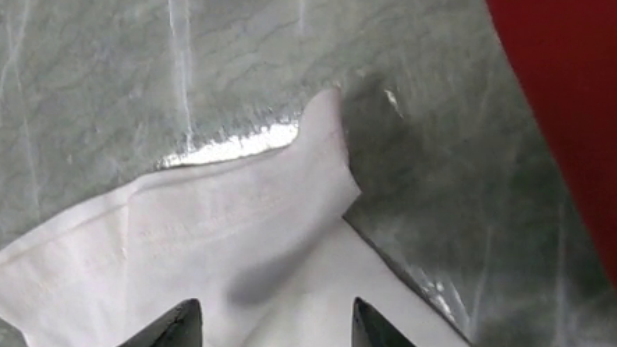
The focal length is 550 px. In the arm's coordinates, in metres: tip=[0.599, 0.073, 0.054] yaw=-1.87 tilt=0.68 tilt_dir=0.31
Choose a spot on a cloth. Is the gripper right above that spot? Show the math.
Cloth: pixel (250, 237)
Spot straight below the gripper: (320, 272)
Gap right in the picture ~ -0.021 m
Gap up in the picture ~ 0.011 m
Picture right, in the arm's axes = (cos(yaw), sin(yaw)) = (cos(-1.87), sin(-1.87)) = (-0.295, -0.956)
Picture up, in the arm's axes = (-sin(yaw), cos(yaw)) = (0.956, -0.295)
Move = gap right * picture right + gap up * picture up = -0.021 * (-0.295, -0.956) + 0.011 * (0.956, -0.295) = (0.017, 0.017) m
Goal = tip + move = (0.599, 0.073) + (0.017, 0.017) = (0.616, 0.090) m
Length of the move = sqrt(0.017**2 + 0.017**2) = 0.024 m
Lined up (within 0.02 m)? 0.024 >= 0.02, so no
